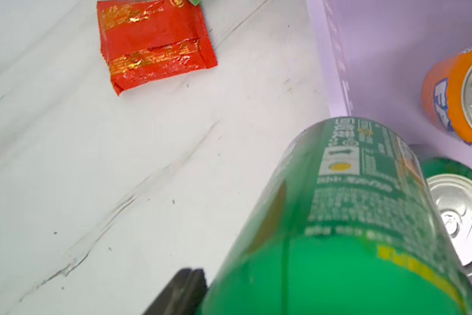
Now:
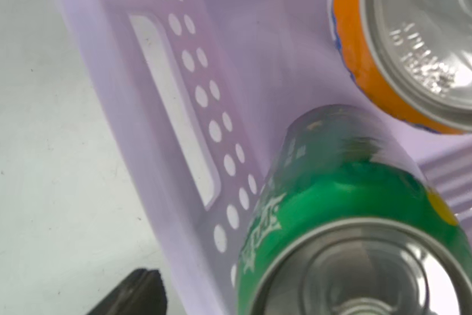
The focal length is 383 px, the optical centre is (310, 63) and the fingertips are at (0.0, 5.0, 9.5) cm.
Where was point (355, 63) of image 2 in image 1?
[454, 115]
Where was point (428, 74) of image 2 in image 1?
out of view
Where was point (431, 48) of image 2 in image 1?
out of view
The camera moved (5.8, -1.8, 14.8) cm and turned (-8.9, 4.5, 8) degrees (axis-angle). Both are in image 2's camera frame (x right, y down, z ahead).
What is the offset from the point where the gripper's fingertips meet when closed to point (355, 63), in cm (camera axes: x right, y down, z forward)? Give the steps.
Same point in image 1: (454, 115)
Lens distortion: small, but non-square pixels can throw off triangulation
Depth ≈ 9.2 cm
Right of the camera = (x − centre x) × depth ÷ focal length = (355 − 310) × 9.2 ÷ 383 = 1.1 cm
Down from the camera = (y − centre y) × depth ÷ focal length = (63 − 63) × 9.2 ÷ 383 = 0.0 cm
Offset = (right, down, depth) − fingertips = (1.1, 0.0, 9.2) − (0.0, 5.0, 9.5) = (1.1, -5.0, -0.3) cm
Between the fingers? no
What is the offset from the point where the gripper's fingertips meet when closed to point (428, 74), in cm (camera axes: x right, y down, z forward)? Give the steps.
Same point in image 1: out of view, so can't triangulate
Depth ≈ 8.3 cm
Right of the camera = (x − centre x) × depth ÷ focal length = (428 − 310) × 8.3 ÷ 383 = 2.6 cm
Down from the camera = (y − centre y) × depth ÷ focal length = (74 − 63) × 8.3 ÷ 383 = 0.2 cm
Offset = (right, down, depth) − fingertips = (2.6, 0.2, 8.3) − (0.0, 5.0, 9.5) = (2.6, -4.8, -1.2) cm
Between the fingers? no
